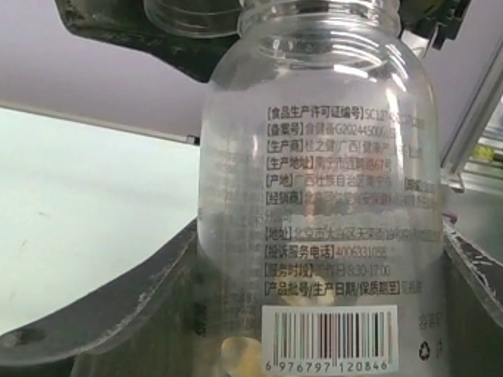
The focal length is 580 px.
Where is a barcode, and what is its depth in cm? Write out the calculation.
Position in the image: (306, 340)
Edge pixels: (262, 341), (397, 339)
Span in pixels = √((397 - 262)² + (341 - 339)²) = 135 px
Real span ≈ 2.3 cm
Depth = focal length · real span / span in pixels = 580 · 2.3 / 135 = 9.9 cm
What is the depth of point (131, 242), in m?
0.607
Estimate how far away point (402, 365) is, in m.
0.100
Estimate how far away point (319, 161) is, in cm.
10.5
